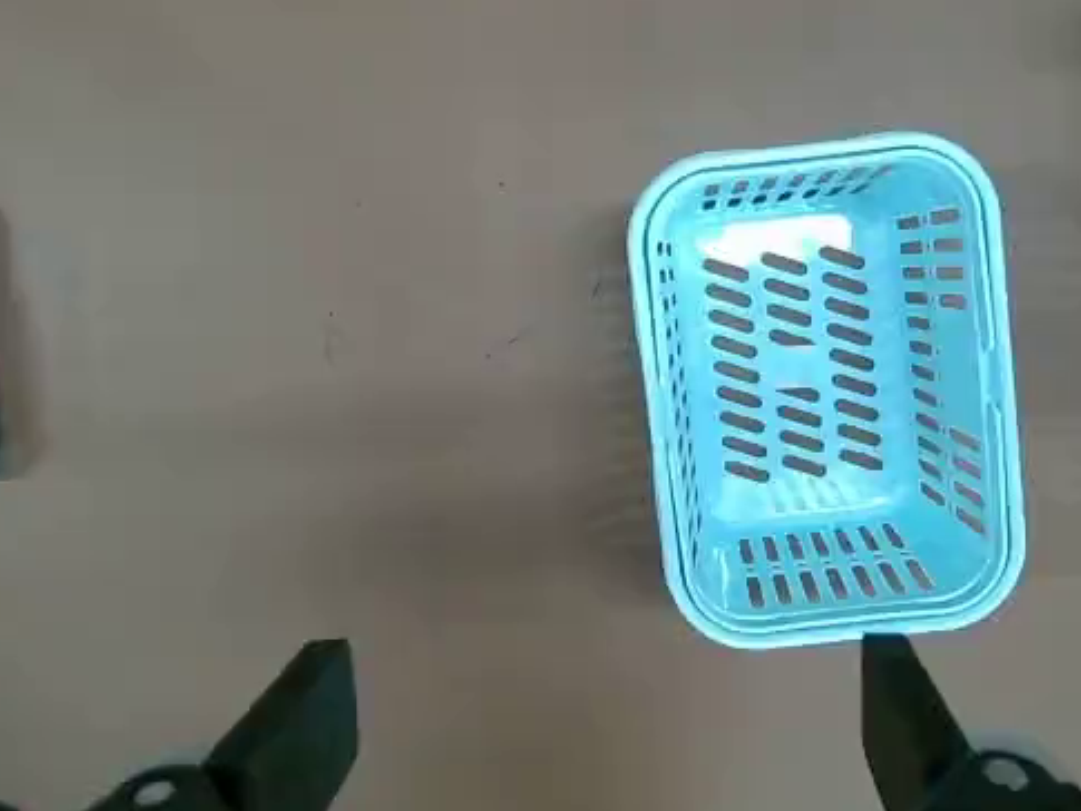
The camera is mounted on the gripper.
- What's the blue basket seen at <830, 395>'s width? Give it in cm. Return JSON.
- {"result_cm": 20}
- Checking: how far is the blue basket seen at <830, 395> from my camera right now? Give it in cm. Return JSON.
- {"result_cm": 62}
